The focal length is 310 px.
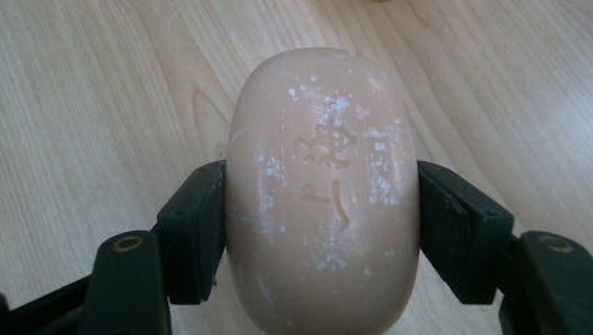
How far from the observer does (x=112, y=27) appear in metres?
0.159

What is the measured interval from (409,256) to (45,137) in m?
0.168

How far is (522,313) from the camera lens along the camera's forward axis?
6.2 centimetres

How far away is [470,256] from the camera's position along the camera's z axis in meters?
0.068

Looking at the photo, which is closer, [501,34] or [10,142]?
[10,142]

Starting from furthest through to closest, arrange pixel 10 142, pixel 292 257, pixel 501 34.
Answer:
1. pixel 501 34
2. pixel 10 142
3. pixel 292 257

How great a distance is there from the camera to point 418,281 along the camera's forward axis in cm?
14.1

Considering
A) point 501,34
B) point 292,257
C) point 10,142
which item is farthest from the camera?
point 501,34

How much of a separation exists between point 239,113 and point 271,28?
9.8cm

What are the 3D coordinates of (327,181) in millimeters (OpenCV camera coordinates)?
(8, 3, 75)

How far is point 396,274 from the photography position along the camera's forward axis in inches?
2.98

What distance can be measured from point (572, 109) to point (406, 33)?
0.097 m

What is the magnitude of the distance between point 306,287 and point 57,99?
156 millimetres

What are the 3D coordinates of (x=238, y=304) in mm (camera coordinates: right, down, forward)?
(-26, 61, 135)

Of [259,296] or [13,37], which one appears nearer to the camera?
[259,296]

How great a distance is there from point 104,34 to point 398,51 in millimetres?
155

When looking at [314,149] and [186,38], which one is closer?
[314,149]

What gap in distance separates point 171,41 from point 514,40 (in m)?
0.187

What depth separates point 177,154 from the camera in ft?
0.483

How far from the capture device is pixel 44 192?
0.462ft

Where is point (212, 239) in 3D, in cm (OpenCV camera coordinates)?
(-2.1, 1.8, 7.6)

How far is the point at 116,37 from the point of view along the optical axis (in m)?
0.158

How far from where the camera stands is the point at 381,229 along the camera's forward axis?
7.5cm
